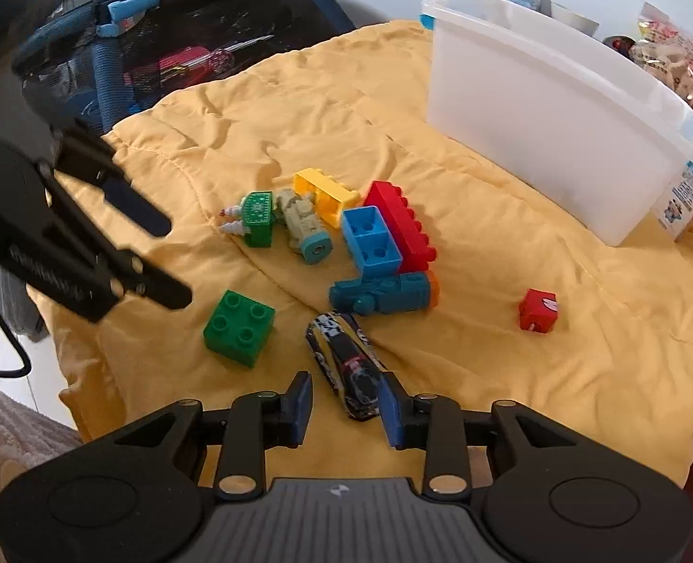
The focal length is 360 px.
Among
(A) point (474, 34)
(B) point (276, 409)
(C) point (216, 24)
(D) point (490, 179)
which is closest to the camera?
(B) point (276, 409)

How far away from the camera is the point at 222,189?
0.27m

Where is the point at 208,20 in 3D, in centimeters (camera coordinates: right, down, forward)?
(-37.8, -72.5, 74.1)

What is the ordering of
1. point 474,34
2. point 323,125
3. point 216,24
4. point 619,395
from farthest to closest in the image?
point 216,24 > point 323,125 > point 474,34 > point 619,395

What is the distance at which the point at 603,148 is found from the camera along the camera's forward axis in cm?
21.8

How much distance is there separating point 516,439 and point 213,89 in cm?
44.2

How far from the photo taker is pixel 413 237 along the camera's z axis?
8.81 inches

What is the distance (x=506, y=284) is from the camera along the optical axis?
0.23 metres

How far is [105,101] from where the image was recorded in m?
0.37

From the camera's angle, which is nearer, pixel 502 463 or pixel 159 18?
pixel 502 463

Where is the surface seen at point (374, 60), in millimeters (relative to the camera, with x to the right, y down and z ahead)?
(38, -304, 425)

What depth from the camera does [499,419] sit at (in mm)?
79

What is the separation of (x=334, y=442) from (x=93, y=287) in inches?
5.24

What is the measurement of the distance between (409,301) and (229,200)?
15.7 cm

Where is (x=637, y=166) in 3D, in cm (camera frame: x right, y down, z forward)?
(22.8, -9.4, 20.2)

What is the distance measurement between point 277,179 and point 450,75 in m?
0.19

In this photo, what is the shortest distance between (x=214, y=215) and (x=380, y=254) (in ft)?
0.41

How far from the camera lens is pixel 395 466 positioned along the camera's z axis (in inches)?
6.40

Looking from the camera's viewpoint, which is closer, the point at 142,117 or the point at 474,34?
the point at 474,34

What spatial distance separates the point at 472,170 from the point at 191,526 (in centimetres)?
31.3

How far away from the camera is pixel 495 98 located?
26.7cm

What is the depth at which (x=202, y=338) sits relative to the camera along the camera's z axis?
197 mm

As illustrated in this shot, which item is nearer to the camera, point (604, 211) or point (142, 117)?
point (604, 211)
